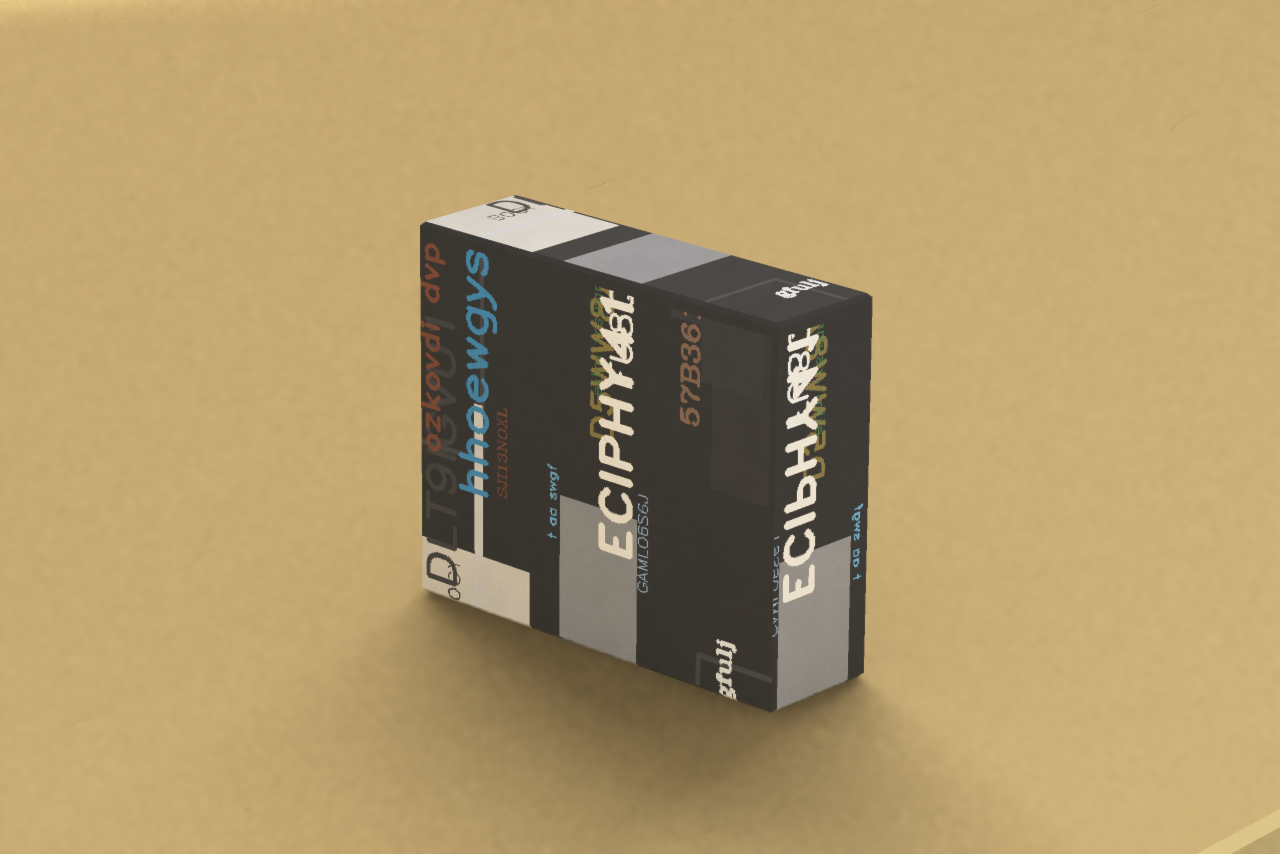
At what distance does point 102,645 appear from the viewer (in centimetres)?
95.2

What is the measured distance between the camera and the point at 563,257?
93.4 centimetres

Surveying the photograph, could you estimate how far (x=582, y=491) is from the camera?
0.942 m

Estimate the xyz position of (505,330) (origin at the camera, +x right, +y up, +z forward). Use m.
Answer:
(-0.025, 0.018, 0.946)

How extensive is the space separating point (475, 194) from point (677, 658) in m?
0.322

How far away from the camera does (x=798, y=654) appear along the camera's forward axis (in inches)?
36.36

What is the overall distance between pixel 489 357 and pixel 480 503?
1.19 inches

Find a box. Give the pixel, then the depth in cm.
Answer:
[646,448], 92.8 cm

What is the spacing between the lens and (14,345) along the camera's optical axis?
1.123 m

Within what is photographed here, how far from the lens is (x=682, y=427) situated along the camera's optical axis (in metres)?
0.920

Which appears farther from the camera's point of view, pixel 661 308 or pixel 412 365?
pixel 412 365

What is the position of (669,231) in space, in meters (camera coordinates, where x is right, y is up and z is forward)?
(0.007, 0.047, 1.209)

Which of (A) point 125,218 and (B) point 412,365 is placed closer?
(B) point 412,365

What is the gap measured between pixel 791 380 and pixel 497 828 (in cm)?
9.9

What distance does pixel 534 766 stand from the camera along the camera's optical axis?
0.899 m

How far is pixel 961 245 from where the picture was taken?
1200mm

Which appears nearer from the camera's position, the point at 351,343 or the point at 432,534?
the point at 432,534

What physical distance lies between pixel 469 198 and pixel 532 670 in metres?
0.310
